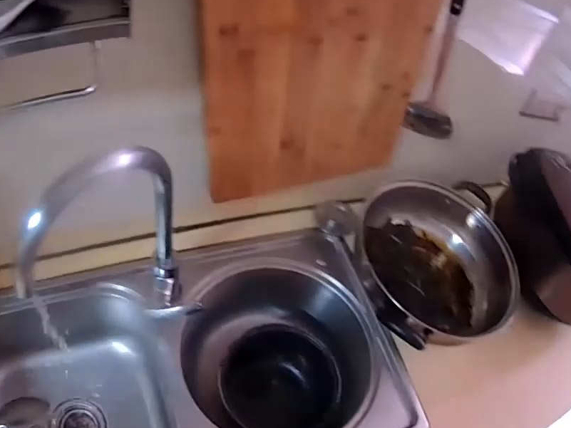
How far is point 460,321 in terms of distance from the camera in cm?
76.3

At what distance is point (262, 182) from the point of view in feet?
2.272

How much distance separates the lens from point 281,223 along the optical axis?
0.835m

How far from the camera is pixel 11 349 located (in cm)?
70.9

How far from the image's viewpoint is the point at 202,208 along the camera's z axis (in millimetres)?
685

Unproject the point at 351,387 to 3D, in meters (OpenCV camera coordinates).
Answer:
(0.120, 0.295, 0.714)

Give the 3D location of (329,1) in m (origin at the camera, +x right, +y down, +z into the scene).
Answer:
(0.058, -0.256, 0.483)

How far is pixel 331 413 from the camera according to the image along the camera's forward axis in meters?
0.679

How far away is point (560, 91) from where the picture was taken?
1203mm

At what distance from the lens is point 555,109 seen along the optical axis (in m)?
0.918

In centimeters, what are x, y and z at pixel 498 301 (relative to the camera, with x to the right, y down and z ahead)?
(42.3, 15.3, 78.2)

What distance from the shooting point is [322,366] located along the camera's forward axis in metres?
0.727
